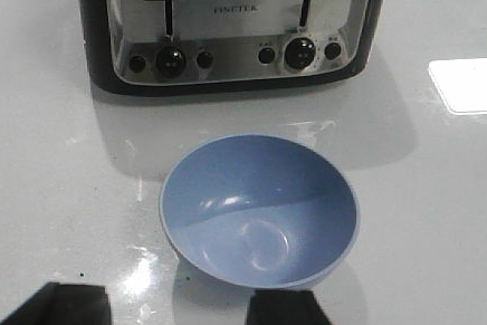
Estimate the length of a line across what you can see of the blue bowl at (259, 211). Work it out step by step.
Actual size ≈ 13.2 cm
Edge pixels: (162, 192), (356, 231)
Size in the image = sqrt((356 - 162)^2 + (231 - 192)^2) = 198 px
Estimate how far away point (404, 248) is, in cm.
41.4
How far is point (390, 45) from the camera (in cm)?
57.5
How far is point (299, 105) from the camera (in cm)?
51.8
